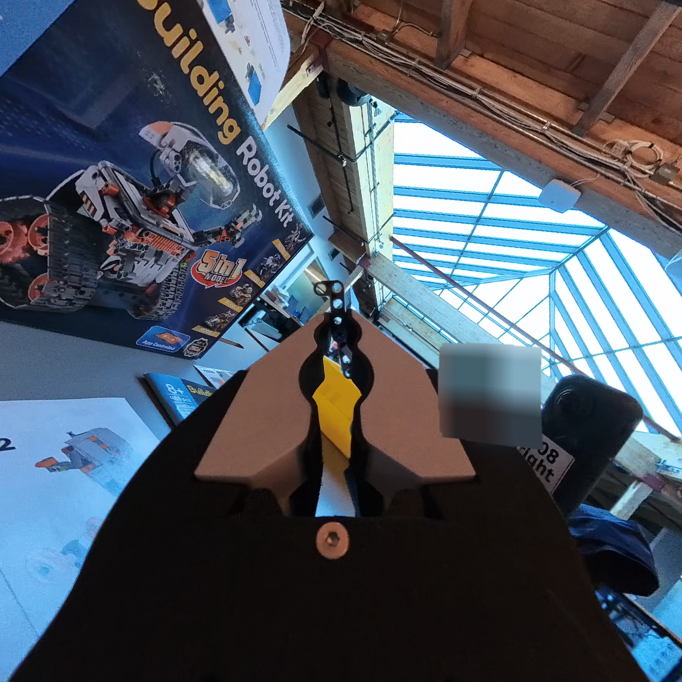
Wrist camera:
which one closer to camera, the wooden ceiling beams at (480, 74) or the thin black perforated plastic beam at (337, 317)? The thin black perforated plastic beam
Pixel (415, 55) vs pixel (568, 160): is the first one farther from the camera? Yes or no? Yes
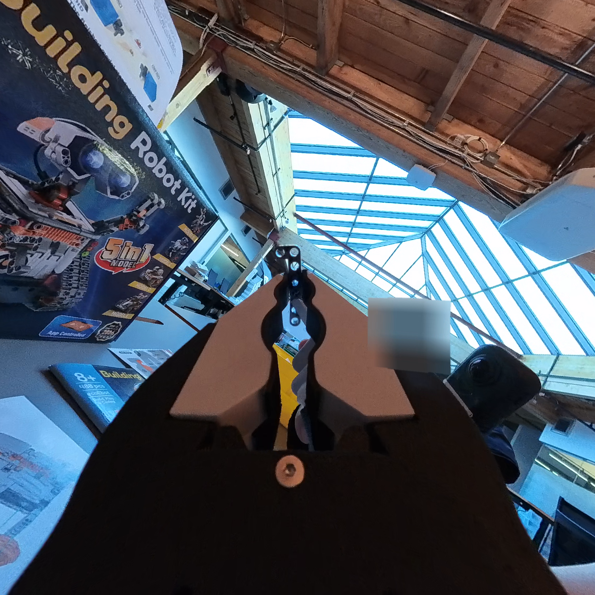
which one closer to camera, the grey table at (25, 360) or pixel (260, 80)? The grey table at (25, 360)
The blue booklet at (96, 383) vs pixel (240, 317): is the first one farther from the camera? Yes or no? Yes
